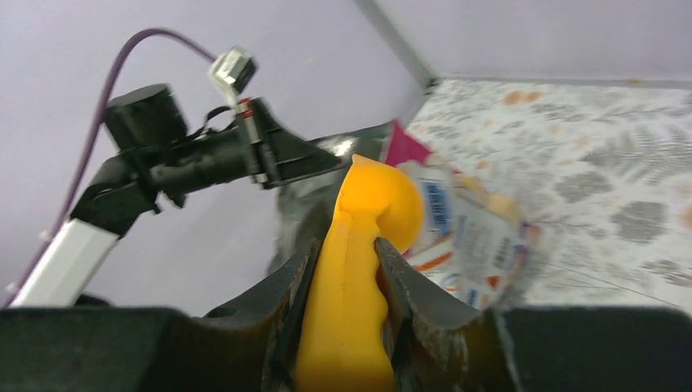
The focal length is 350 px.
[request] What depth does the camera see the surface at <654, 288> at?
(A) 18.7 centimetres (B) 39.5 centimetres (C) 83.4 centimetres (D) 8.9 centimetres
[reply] B
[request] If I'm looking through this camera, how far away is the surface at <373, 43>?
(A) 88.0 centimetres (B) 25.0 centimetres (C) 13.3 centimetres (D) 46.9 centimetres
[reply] A
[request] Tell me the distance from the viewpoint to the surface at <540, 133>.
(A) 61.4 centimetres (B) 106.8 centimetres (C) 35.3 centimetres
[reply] A
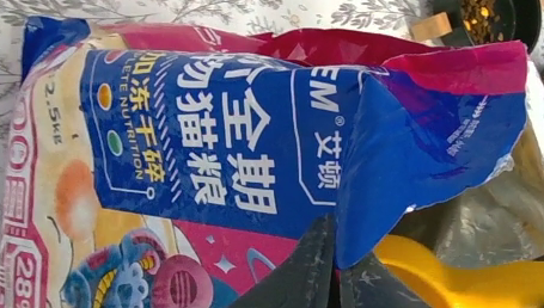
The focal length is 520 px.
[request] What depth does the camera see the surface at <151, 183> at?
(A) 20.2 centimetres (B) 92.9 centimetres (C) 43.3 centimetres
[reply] A
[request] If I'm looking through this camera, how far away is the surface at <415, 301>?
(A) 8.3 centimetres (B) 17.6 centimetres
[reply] A
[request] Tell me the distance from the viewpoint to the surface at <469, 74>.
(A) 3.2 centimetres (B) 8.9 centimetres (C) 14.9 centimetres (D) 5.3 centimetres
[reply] C
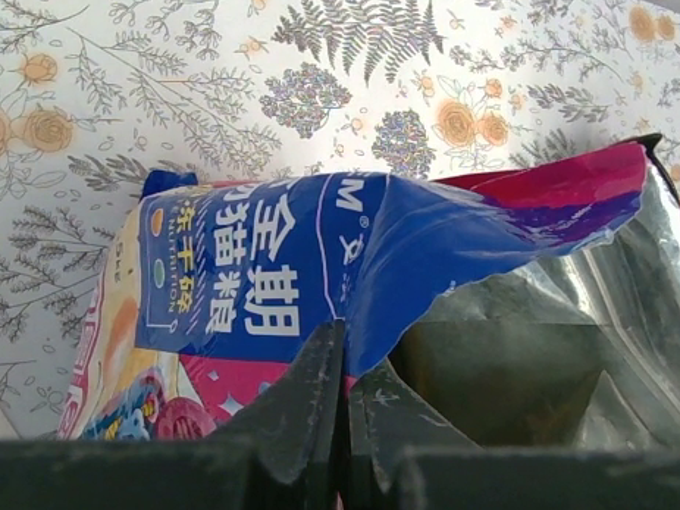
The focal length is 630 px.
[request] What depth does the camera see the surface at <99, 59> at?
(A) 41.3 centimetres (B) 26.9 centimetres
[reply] A
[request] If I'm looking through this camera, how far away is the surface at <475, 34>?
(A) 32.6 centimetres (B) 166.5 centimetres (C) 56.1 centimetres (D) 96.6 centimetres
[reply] C
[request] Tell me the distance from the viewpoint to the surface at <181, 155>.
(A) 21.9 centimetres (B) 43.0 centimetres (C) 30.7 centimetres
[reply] B
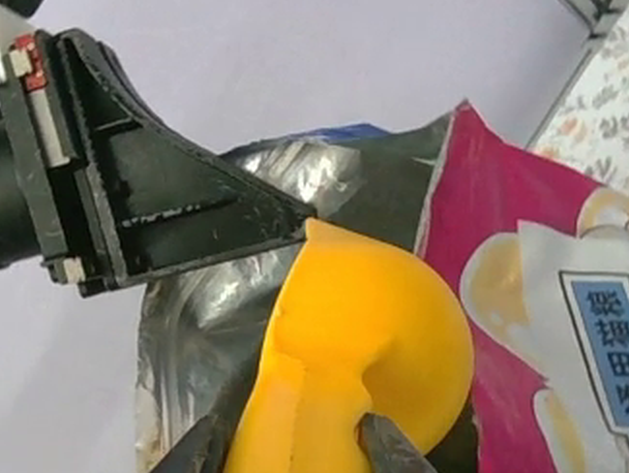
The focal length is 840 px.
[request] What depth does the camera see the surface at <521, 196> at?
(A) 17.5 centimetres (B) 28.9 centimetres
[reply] B
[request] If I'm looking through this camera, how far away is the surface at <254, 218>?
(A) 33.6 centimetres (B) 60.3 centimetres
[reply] A
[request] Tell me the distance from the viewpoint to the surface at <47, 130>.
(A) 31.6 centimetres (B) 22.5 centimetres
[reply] A
